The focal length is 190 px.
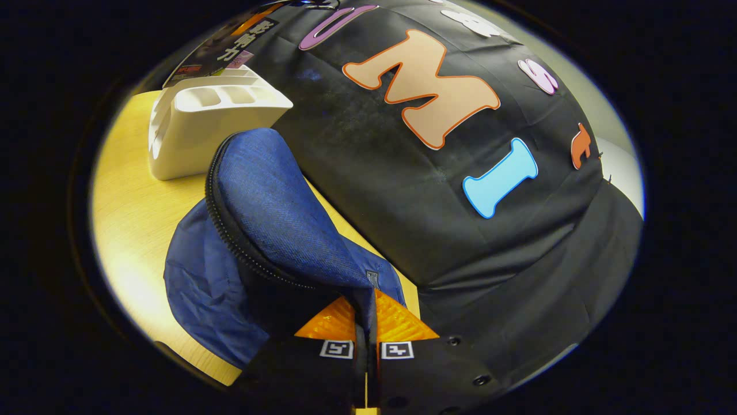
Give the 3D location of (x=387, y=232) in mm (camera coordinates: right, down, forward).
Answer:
(57, 69, 561)

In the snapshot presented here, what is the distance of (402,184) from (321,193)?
0.240 m

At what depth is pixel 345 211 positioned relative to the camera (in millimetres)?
552

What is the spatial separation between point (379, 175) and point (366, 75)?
1.070 ft

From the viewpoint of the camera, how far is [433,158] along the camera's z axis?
17.63 inches

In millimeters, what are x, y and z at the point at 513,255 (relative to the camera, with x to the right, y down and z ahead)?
(539, 182, 516)

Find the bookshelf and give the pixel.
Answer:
(190, 132)

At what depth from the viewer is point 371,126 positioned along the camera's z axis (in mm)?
433

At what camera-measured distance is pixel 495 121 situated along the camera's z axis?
36.6 cm

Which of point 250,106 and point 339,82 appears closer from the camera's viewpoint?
point 250,106

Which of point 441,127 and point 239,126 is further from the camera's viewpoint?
point 441,127

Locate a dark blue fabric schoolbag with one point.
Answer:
[196,288]

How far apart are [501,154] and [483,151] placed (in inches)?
2.70

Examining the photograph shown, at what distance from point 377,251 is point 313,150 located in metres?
0.410

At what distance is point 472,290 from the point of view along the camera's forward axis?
1.933 feet

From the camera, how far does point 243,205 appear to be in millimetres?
82

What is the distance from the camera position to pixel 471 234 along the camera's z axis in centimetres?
52.2

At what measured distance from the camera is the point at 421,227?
0.538m

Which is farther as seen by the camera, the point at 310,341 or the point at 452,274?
the point at 452,274
